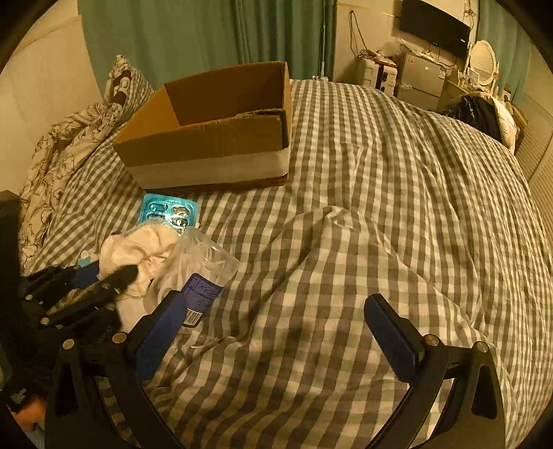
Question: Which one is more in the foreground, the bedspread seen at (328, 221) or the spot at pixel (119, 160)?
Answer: The bedspread seen at (328, 221)

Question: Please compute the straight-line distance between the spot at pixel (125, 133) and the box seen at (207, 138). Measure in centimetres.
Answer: 13.6 cm

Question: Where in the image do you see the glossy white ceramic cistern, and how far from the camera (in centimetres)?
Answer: No glossy white ceramic cistern in view

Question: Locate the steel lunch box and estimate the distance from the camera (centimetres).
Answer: Steel lunch box not visible

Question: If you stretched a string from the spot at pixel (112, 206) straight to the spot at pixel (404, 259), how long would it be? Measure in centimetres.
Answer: 41.6 cm

